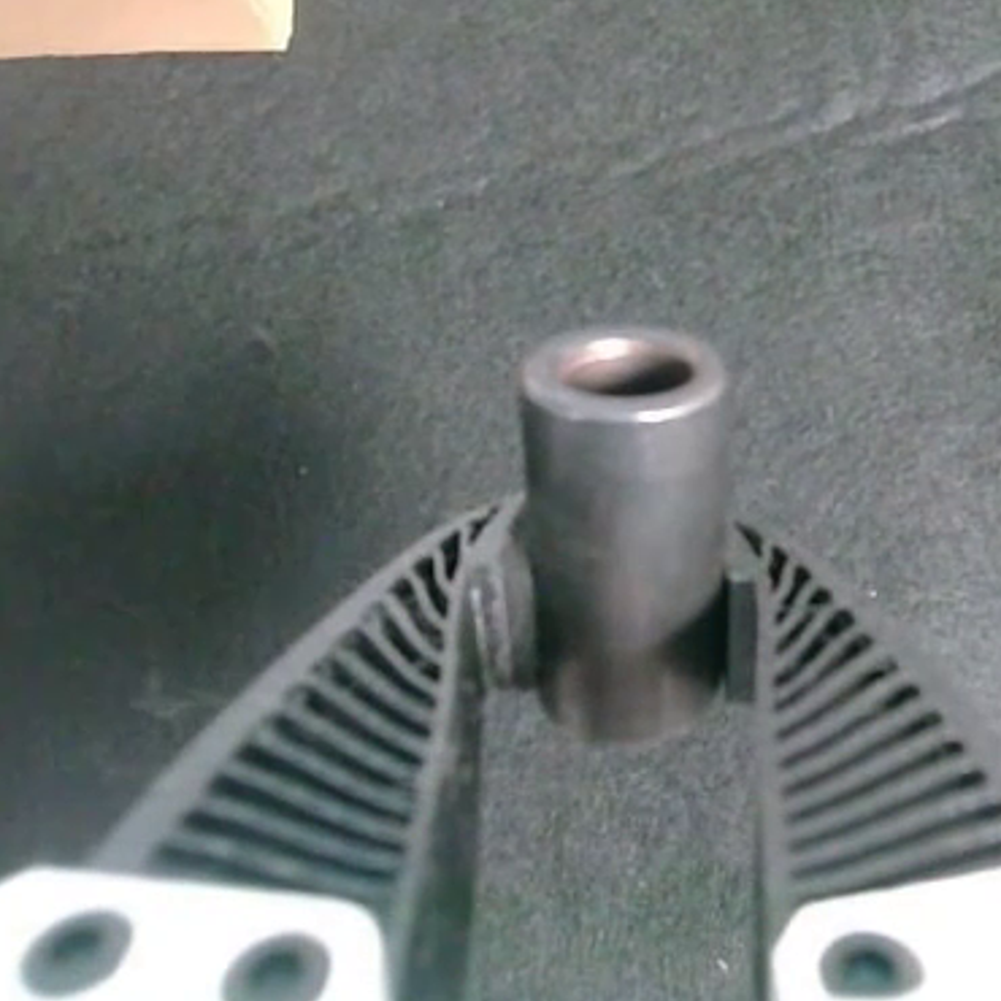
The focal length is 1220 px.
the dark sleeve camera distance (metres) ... 0.113
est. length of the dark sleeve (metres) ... 0.042
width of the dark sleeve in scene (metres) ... 0.020
